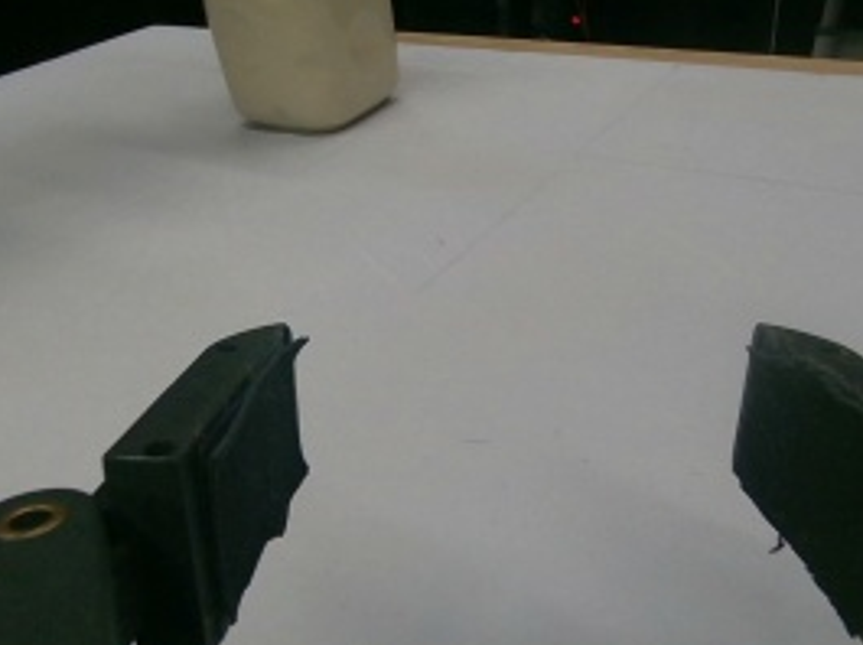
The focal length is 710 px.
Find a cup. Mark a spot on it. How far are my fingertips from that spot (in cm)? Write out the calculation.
Where the fingertips would meet: pixel (517, 396), depth ≈ 11.2 cm
Cup: pixel (297, 37), depth ≈ 35.1 cm
Ahead = object depth - fingertip depth = 35.1 - 11.2 = 23.9 cm
Right of the fingertips ≈ -9.0 cm
Down from the fingertips ≈ -16.4 cm
Distance = √(ahead² + right² + down²) = √(23.9² + (-9.0)² + (-16.4)²) = 30.4 cm
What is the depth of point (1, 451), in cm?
20.5
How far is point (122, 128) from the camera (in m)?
0.430
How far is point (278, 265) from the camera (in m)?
0.275
